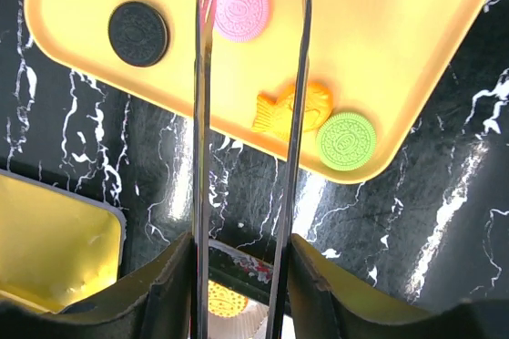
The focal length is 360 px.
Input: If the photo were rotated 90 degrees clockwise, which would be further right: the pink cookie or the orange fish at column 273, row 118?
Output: the pink cookie
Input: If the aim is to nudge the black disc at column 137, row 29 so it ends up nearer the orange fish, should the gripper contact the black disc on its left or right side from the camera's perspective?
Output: left
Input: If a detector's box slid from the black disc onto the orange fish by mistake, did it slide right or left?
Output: right
